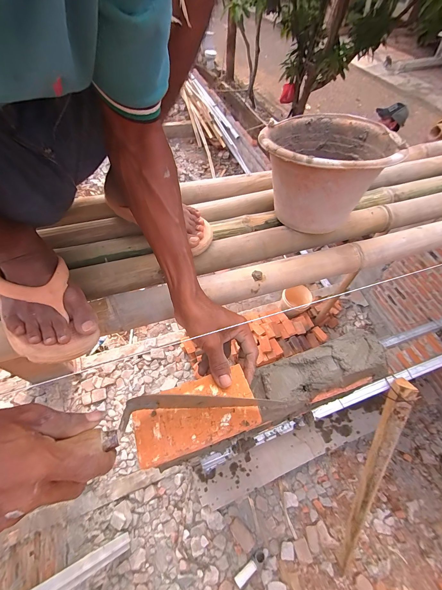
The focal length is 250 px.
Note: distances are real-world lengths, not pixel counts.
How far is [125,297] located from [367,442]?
8.144ft

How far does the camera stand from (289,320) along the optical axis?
239.8cm

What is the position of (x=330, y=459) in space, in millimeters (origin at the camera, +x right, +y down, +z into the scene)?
(881, 1323, 2052)

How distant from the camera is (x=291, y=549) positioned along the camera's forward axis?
1733 mm

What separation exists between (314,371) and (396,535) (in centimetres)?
236.4

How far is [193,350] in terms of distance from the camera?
2.329m

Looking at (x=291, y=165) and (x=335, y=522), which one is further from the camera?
(x=335, y=522)

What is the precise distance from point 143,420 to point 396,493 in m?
2.547

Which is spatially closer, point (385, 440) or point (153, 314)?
point (153, 314)

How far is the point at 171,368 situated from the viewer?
7.768ft

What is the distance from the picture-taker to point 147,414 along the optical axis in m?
0.325

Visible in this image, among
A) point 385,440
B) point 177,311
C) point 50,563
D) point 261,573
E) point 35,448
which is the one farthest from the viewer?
point 261,573

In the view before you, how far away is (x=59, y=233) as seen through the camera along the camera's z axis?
0.503m

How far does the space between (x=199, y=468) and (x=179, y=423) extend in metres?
2.001

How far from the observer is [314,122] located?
0.546m

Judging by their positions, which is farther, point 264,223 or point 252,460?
point 252,460

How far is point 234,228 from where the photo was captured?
56.9 centimetres

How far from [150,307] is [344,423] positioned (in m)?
2.345

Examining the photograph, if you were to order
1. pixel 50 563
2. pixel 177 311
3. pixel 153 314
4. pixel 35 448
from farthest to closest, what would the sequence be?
pixel 50 563
pixel 153 314
pixel 177 311
pixel 35 448

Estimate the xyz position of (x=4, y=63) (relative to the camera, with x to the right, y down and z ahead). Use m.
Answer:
(-0.149, -0.160, 0.175)

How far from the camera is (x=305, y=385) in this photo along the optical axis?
0.402 m

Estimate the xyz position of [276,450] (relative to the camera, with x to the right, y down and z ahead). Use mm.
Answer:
(437, 1230, 2010)

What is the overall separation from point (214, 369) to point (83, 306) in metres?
0.218
